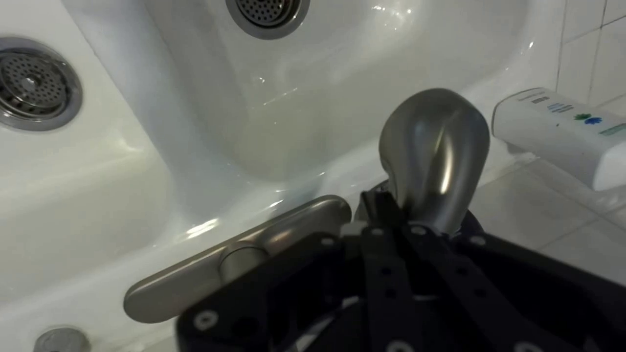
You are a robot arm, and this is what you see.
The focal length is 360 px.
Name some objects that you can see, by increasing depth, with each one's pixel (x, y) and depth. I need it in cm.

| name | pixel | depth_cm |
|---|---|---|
| metal faucet | [434, 147] | 15.4 |
| white soap dispenser | [588, 143] | 32.2 |
| white double sink | [192, 131] | 34.1 |
| metal sink drain | [39, 91] | 44.3 |

